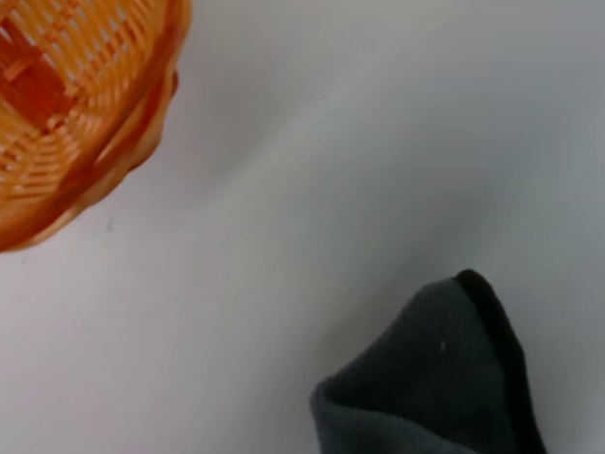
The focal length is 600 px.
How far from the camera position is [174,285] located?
257 mm

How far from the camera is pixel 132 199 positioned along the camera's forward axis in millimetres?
265

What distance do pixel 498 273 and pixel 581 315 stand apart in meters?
0.035

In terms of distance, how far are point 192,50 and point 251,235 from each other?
0.297ft

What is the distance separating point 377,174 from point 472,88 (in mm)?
55

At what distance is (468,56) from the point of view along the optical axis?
0.869 ft

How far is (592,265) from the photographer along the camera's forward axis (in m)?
0.246

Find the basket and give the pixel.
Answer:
[68,88]

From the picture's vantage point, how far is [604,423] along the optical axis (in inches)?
9.33

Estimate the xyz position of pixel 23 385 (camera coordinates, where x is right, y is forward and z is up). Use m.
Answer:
(-0.117, 0.255, -0.067)

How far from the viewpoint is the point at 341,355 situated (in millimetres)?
247

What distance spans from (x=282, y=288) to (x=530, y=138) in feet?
0.397

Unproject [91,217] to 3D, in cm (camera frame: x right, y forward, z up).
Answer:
(-9.3, 26.5, 0.4)

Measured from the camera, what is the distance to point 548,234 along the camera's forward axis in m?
0.249

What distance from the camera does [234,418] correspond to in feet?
0.809
